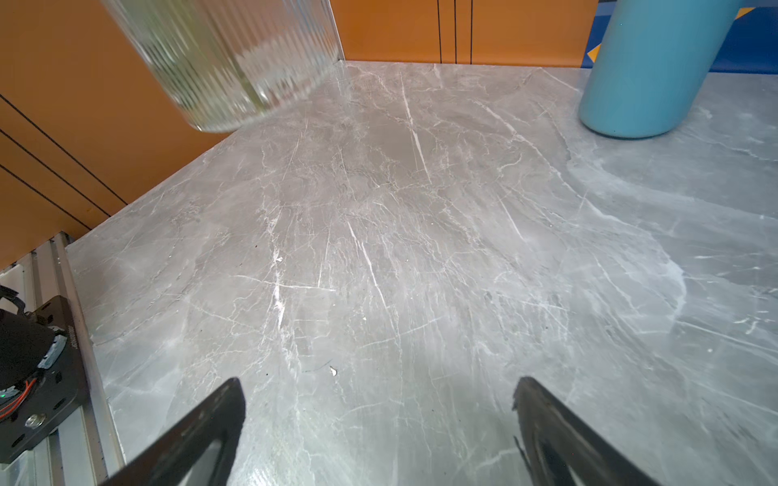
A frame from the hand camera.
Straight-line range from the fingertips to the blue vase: 37.0 centimeters.
